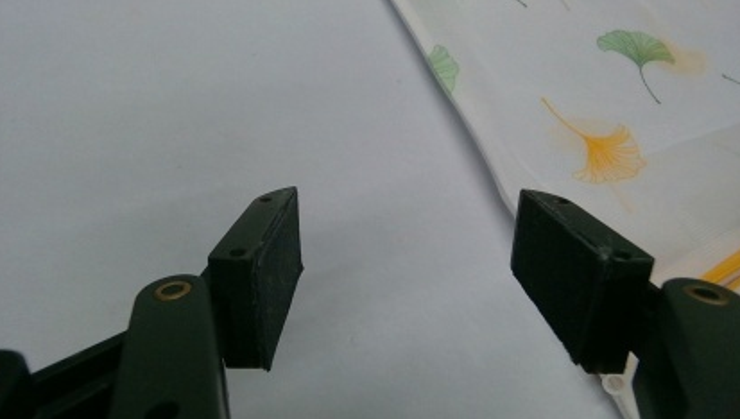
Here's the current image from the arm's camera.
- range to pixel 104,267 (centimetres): 13.7
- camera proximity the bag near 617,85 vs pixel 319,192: pixel 319,192
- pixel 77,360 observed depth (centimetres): 6.2
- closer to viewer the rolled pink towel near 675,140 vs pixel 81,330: not in frame
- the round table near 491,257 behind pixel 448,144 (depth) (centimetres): round table not visible
